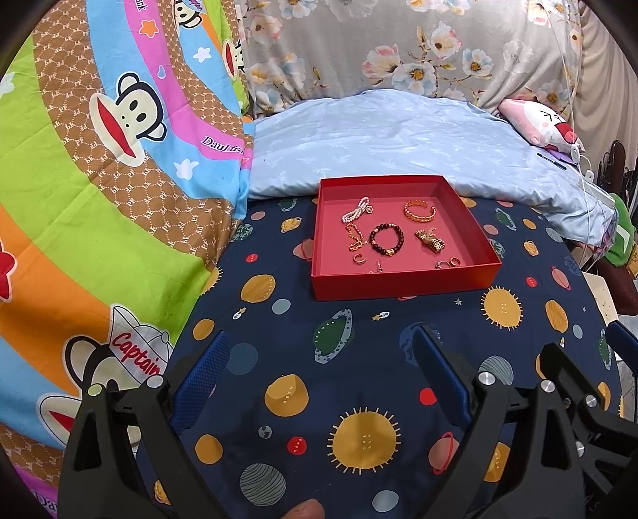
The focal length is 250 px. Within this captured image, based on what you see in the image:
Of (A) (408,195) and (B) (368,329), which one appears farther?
(A) (408,195)

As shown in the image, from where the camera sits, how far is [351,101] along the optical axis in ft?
3.086

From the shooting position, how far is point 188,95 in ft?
1.596

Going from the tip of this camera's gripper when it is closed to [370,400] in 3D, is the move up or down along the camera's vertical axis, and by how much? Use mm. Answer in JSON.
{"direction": "down", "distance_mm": 105}

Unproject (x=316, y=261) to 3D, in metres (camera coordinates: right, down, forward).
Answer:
(-0.003, 0.002, 0.301)

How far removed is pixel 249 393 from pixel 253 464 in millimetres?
80

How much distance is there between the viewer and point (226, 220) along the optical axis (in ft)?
1.339

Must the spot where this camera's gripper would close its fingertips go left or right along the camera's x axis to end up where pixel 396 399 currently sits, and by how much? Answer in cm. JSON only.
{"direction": "right", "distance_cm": 7.8}

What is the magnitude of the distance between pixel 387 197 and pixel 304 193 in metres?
0.164

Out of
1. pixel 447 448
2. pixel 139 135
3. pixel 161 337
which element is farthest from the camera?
pixel 139 135

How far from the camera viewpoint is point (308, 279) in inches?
13.14

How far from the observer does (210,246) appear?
1.269ft

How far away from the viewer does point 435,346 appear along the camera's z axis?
9.0cm

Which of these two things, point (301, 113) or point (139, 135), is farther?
point (301, 113)

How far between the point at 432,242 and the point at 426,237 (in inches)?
0.71

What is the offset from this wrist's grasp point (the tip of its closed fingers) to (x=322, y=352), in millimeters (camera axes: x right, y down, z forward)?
(4, 68, 126)

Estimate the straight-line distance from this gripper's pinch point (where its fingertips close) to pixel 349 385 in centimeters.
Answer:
13.7

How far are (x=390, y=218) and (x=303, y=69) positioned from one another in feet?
3.117

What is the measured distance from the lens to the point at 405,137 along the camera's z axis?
60.5 cm

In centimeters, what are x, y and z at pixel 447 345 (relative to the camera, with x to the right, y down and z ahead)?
(14.5, 9.7, 23.8)

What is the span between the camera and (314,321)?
0.935 feet

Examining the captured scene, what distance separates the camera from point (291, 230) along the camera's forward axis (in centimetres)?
42.0

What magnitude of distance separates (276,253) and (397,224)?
0.205 m

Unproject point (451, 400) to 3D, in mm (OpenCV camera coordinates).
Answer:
(47, 50, 68)

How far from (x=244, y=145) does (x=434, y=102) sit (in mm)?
905

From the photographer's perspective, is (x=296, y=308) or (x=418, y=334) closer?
(x=418, y=334)

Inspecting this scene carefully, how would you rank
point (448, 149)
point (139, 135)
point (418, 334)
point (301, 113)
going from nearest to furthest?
point (418, 334) < point (139, 135) < point (448, 149) < point (301, 113)
